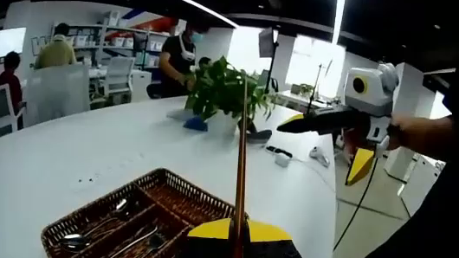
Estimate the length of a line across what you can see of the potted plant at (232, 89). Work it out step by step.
Physical span ~ 21.6 cm
Edge pixels: (215, 115), (244, 72)
Span in pixels = sqrt((244 - 215)**2 + (115 - 72)**2) = 52 px
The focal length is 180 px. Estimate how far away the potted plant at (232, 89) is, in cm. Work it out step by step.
Distance from the camera = focal length * physical span / span in pixels = 180 * 21.6 / 52 = 74.8 cm
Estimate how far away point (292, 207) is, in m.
0.464
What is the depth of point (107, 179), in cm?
38.5
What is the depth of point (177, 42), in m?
1.396
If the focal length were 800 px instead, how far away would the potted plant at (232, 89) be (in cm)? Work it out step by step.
Distance from the camera = focal length * physical span / span in pixels = 800 * 21.6 / 52 = 332.3 cm
